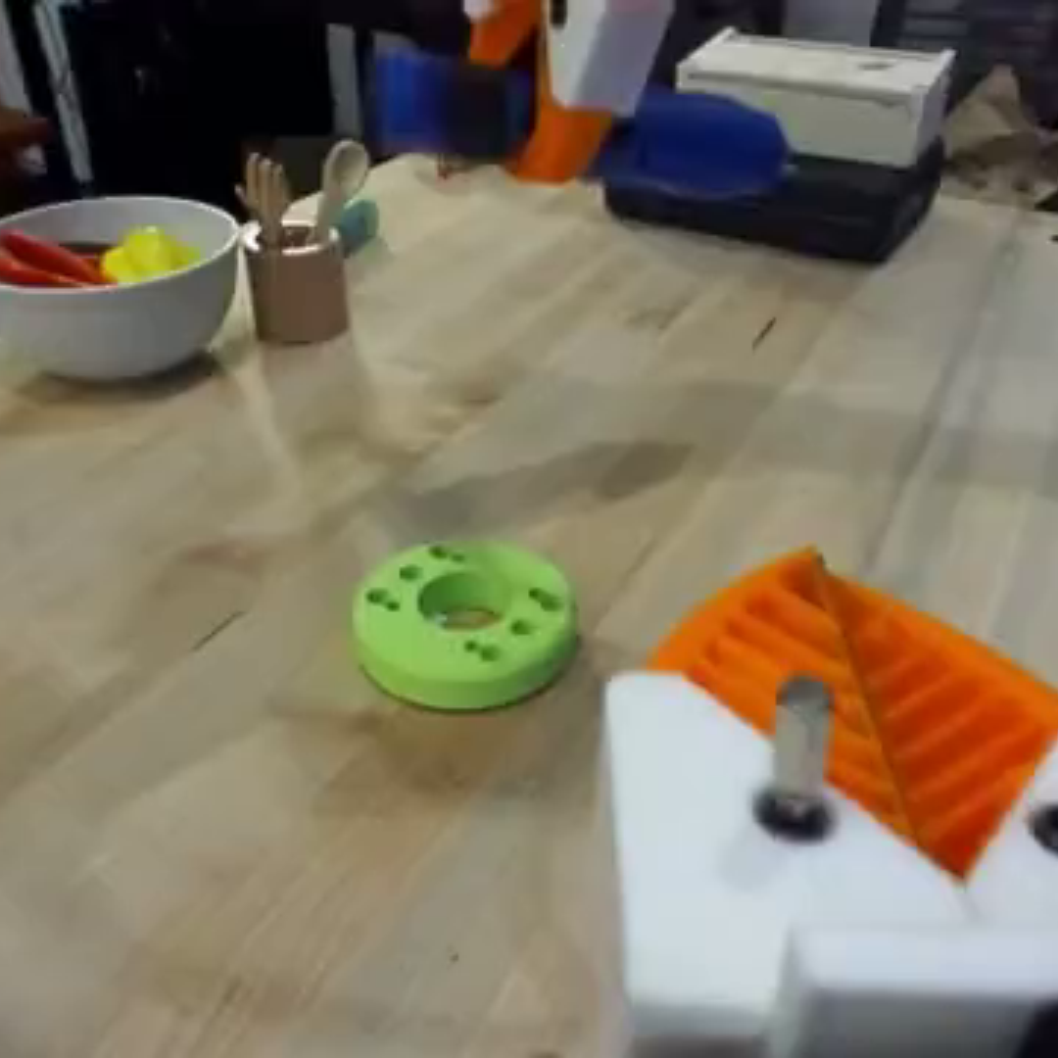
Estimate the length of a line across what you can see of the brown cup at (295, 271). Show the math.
True size ≈ 7.1 cm
Opposite edges: (289, 224), (306, 343)
Apparent size = √((306 − 289)² + (343 − 224)²) = 120 px
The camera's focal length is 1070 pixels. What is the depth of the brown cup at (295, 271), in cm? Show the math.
Depth = focal length × true size ÷ apparent size = 1070 × 7.1 ÷ 120 = 63.3 cm
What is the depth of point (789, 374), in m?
0.636
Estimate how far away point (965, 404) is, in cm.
61.1
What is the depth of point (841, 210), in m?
0.765
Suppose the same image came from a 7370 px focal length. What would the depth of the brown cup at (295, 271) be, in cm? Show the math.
Depth = focal length × true size ÷ apparent size = 7370 × 7.1 ÷ 120 = 436.1 cm
